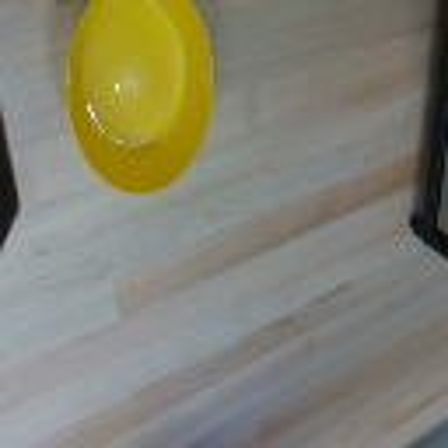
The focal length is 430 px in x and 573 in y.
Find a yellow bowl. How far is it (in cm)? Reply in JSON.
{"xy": [141, 75], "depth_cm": 37.6}
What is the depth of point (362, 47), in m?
0.459
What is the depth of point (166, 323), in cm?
45.8
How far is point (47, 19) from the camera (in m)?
0.337
